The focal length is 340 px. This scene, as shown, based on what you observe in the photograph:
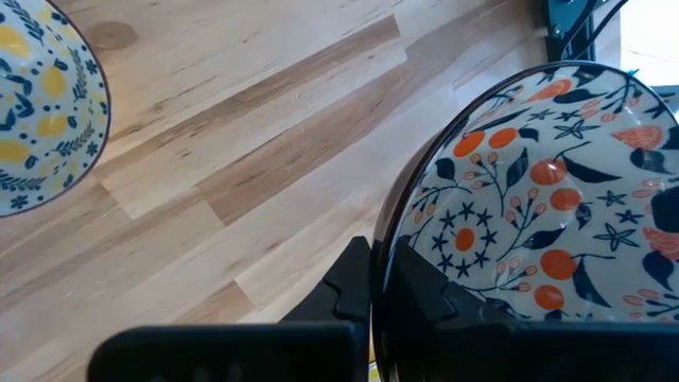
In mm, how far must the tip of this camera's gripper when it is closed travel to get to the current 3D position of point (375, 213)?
254

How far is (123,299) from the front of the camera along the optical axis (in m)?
0.254

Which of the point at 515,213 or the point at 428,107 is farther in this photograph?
the point at 428,107

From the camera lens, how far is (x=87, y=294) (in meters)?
0.241

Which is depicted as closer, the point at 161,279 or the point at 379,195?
the point at 161,279

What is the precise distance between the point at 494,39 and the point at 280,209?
1.035ft

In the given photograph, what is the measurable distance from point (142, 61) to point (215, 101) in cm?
5.2

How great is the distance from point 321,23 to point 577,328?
0.982 ft

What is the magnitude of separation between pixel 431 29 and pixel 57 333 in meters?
0.405

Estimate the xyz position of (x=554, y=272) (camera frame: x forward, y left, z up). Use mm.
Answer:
(137, -84, -32)

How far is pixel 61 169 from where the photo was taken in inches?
7.37

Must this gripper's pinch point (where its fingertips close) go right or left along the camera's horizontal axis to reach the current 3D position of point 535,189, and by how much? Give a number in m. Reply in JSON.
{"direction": "right", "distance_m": 0.065}

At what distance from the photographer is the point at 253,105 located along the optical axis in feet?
0.895

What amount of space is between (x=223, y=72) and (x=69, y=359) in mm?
235

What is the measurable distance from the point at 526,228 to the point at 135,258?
258 millimetres

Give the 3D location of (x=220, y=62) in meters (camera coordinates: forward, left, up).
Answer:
(0.253, 0.093, 0.096)

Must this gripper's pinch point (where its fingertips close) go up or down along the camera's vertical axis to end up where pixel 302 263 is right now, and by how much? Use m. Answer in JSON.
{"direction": "down", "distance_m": 0.050}

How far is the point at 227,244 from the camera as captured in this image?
28.7cm

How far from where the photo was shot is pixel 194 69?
24.6cm

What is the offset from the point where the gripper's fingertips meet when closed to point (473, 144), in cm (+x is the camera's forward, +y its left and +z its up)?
(1.8, -3.7, 3.6)

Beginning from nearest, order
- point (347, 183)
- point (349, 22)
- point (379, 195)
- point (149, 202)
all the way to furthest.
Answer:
point (149, 202), point (349, 22), point (347, 183), point (379, 195)

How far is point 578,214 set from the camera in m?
0.136

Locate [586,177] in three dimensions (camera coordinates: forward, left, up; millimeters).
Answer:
(134, -94, 6)

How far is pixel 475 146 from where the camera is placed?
12.8cm

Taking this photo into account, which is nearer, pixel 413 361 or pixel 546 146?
pixel 413 361

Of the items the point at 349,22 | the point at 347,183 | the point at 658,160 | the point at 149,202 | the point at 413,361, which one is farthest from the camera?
the point at 347,183

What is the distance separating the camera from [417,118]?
36.4 cm
